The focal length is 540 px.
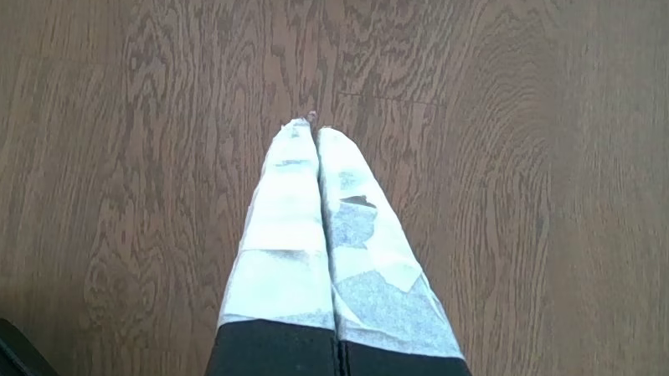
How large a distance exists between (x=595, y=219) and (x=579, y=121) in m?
0.124

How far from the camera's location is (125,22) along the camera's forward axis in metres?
0.654

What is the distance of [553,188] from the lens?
70.6 cm

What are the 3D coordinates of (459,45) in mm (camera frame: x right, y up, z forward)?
(155, 181, 703)

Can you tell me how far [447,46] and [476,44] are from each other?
0.119ft

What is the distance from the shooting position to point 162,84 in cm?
65.3

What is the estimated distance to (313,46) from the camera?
0.681 metres

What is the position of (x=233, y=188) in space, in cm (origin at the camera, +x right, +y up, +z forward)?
(-12.6, -0.1, 65.2)

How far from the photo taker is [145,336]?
0.623 meters

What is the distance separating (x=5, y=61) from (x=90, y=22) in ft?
0.388

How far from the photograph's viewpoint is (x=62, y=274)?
2.016ft

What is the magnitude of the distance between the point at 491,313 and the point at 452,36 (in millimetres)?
347

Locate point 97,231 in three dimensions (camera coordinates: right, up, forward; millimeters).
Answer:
(-289, -53, 625)

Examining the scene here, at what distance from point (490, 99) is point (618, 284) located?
0.276m

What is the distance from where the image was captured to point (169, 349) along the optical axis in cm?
62.6

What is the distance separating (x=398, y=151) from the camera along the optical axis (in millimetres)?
682

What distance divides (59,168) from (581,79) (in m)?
0.664

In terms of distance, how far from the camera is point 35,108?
24.76 inches
